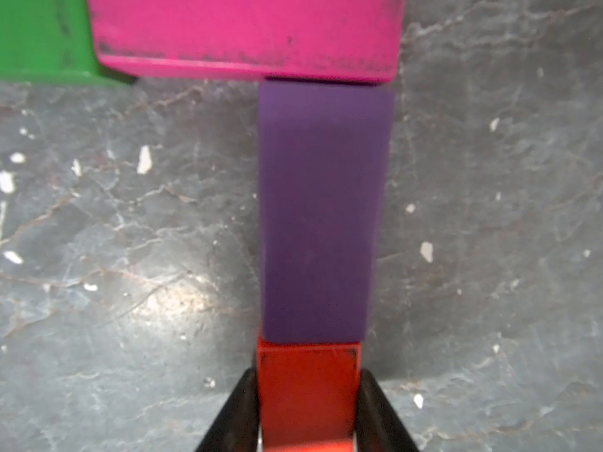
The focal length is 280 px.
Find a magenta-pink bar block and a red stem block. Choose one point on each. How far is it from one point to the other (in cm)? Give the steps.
Magenta-pink bar block: at (246, 17), depth ≈ 5.4 cm
Red stem block: at (306, 400), depth ≈ 8.1 cm
Gap across the image ≈ 8.5 cm
Depth gap = 8.1 - 5.4 = 2.7 cm
Distance = sqrt(gap across the image^2 + depth gap^2) = sqrt(8.5^2 + 2.7^2) = 8.9 cm
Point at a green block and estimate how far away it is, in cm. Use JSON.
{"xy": [11, 22], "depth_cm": 5.2}
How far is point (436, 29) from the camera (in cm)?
7.0
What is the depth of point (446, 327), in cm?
9.6
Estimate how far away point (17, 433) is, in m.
0.10
